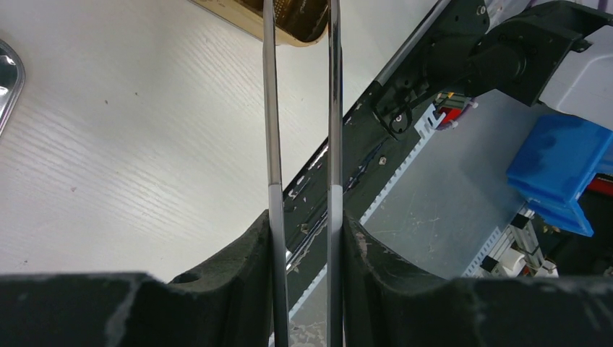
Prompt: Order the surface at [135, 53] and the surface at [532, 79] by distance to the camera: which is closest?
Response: The surface at [135, 53].

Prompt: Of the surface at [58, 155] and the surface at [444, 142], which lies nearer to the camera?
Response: The surface at [58, 155].

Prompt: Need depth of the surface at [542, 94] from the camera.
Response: 26.1 cm.

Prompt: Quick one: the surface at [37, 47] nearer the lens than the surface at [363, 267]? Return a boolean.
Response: False

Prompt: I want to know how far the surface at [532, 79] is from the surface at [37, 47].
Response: 36.3 cm.

